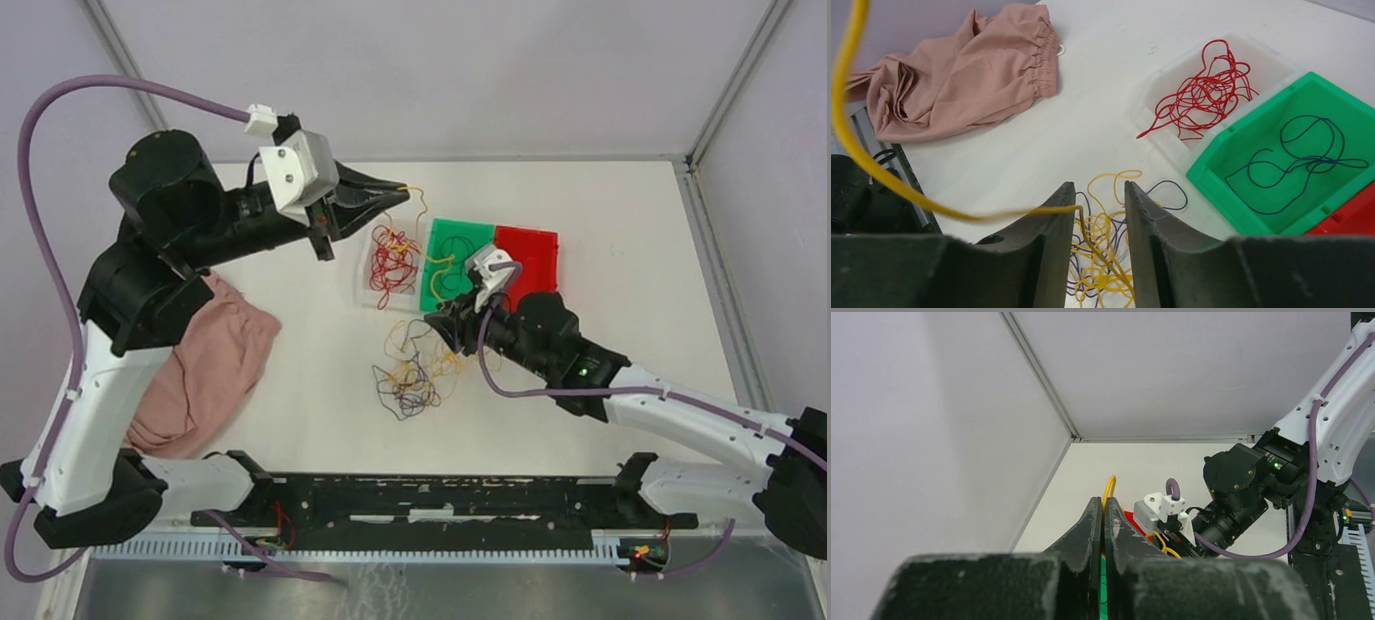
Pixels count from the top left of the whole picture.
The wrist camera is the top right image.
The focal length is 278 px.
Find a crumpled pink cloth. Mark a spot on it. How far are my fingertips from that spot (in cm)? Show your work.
Where the fingertips would meet: pixel (1098, 186), depth ≈ 15.0 cm
Crumpled pink cloth: pixel (959, 83), depth ≈ 48.4 cm
Forward = object depth - fingertip depth = 48.4 - 15.0 = 33.4 cm
Right of the fingertips ≈ -24.8 cm
Down from the fingertips ≈ -14.2 cm
Total distance = sqrt(forward^2 + right^2 + down^2) = sqrt(33.4^2 + (-24.8)^2 + (-14.2)^2) = 44.0 cm
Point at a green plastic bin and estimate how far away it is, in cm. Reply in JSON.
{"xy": [1217, 160], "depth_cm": 32.5}
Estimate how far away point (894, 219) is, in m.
0.40
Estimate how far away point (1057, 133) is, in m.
0.45
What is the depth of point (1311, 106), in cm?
32.8
